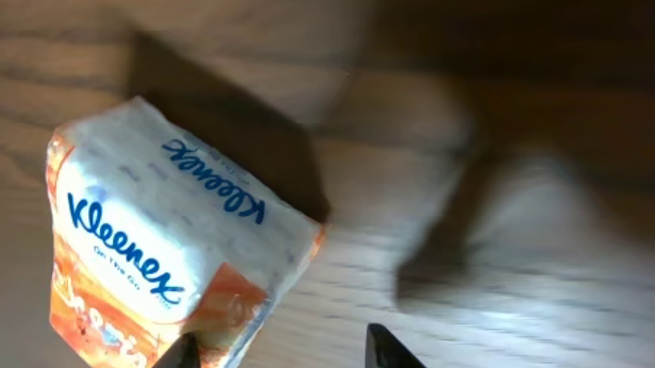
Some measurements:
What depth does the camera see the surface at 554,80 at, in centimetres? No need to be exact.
about 7 centimetres

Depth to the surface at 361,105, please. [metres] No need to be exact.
about 0.08 metres

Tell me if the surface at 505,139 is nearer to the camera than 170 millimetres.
yes

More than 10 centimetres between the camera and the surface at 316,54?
no

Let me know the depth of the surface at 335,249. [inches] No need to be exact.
about 4 inches

